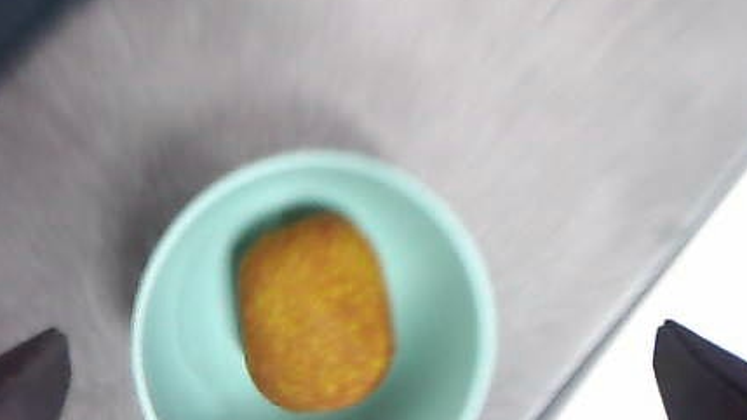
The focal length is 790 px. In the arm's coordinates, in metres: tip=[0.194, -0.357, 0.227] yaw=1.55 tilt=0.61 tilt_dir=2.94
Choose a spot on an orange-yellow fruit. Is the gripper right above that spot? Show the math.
Orange-yellow fruit: pixel (316, 312)
Where the gripper would land: (313, 348)
Offset right in the image: about 0.001 m
Offset up in the image: about 0.013 m
Image right, in the arm's axes = (cos(yaw), sin(yaw)) = (cos(1.55), sin(1.55)) = (0.021, 1.000)
Image up, in the arm's axes = (-sin(yaw), cos(yaw)) = (-1.000, 0.021)
Move = offset right * image right + offset up * image up = 0.001 * (0.021, 1.000) + 0.013 * (-1.000, 0.021) = (-0.013, 0.001) m
Goal = tip + move = (0.194, -0.357) + (-0.013, 0.001) = (0.181, -0.356) m
Distance to move = sqrt((-0.013)^2 + 0.001^2) = 0.013 m
Lined up (within 0.02 m)? 0.013 < 0.02, so yes
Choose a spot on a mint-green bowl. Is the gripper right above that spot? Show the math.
Mint-green bowl: pixel (187, 406)
Where the gripper would land: (313, 348)
Offset right in the image: about -0.044 m
Offset up in the image: about -0.019 m
Image right, in the arm's axes = (cos(yaw), sin(yaw)) = (cos(1.55), sin(1.55)) = (0.021, 1.000)
Image up, in the arm's axes = (-sin(yaw), cos(yaw)) = (-1.000, 0.021)
Move = offset right * image right + offset up * image up = -0.044 * (0.021, 1.000) + (-0.019) * (-1.000, 0.021) = (0.018, -0.044) m
Goal = tip + move = (0.194, -0.357) + (0.018, -0.044) = (0.212, -0.401) m
Distance to move = sqrt(0.018^2 + (-0.044)^2) = 0.048 m
Lined up (within 0.02 m)? 0.048 >= 0.02, so no
